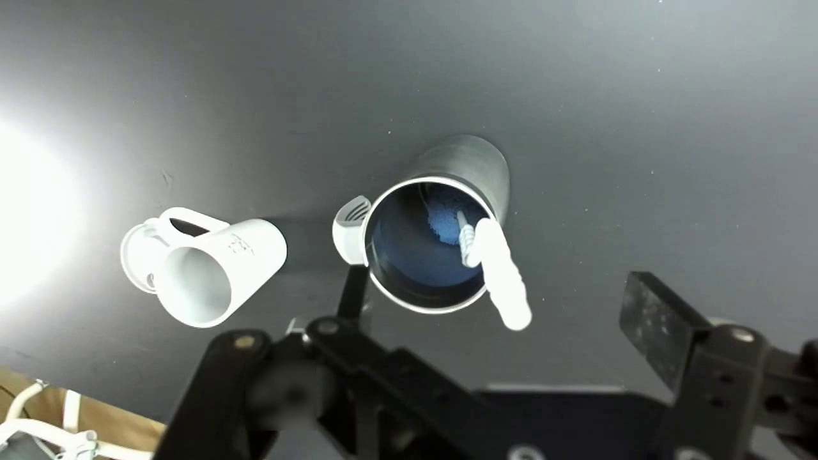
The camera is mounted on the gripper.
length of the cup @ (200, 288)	140mm
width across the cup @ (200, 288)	78mm
